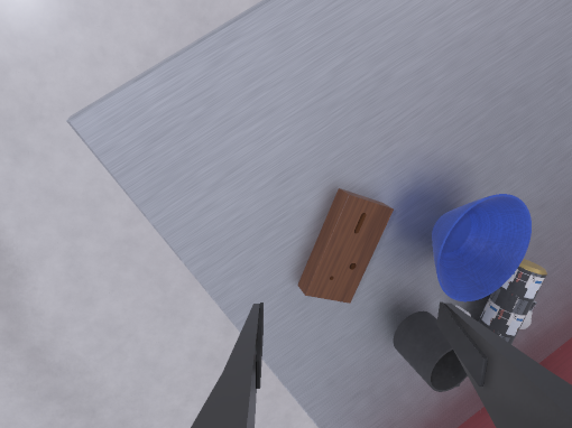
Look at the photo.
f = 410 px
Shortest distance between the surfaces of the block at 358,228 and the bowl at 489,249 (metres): 0.064
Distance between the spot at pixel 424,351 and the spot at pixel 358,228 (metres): 0.201
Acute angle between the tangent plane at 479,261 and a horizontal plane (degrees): 55
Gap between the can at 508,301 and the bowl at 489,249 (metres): 0.058
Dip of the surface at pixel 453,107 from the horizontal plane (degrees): 0
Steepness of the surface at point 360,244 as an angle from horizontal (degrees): 0
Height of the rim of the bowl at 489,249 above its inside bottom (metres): 0.057
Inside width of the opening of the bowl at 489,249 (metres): 0.138
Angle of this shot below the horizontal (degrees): 60
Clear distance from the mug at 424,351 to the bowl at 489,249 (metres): 0.055
